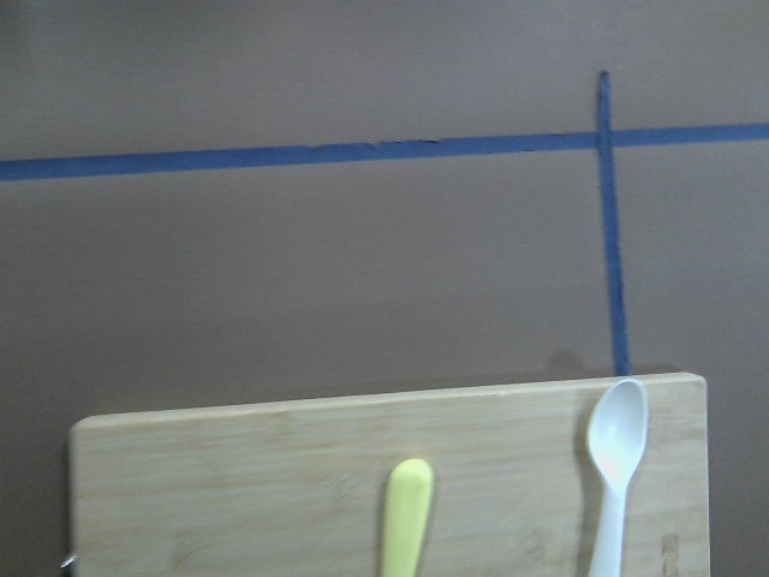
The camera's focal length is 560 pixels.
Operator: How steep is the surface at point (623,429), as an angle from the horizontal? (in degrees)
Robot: 7
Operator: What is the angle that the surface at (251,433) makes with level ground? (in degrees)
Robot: 1
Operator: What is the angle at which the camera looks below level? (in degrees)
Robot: 81
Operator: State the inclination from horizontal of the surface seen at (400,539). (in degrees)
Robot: 10
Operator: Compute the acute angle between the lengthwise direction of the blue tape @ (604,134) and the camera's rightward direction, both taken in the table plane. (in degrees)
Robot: 85
